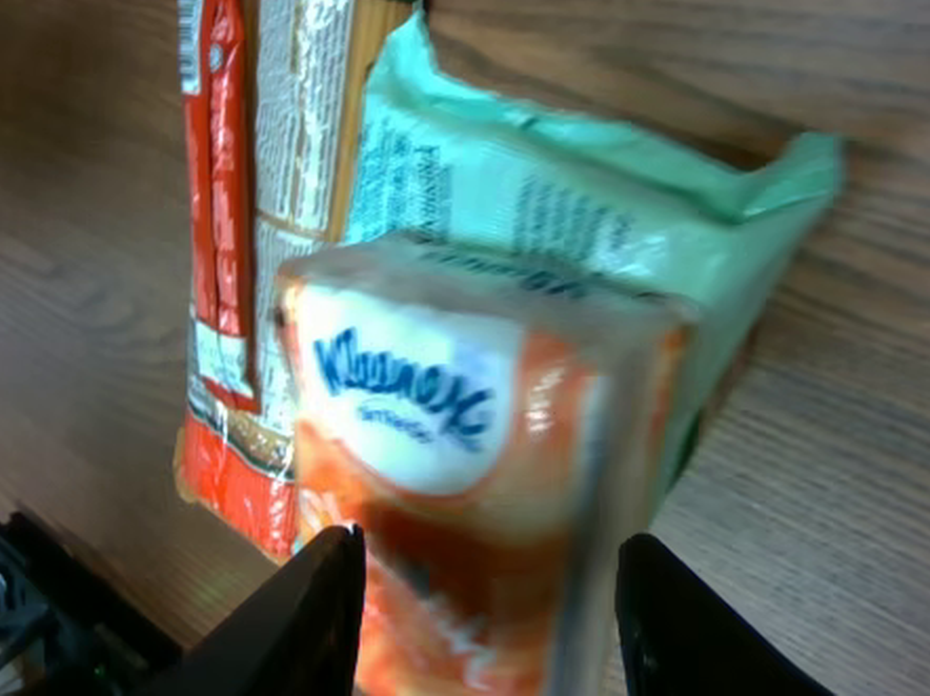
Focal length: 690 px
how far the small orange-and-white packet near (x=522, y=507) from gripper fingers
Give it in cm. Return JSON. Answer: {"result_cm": 1.6}
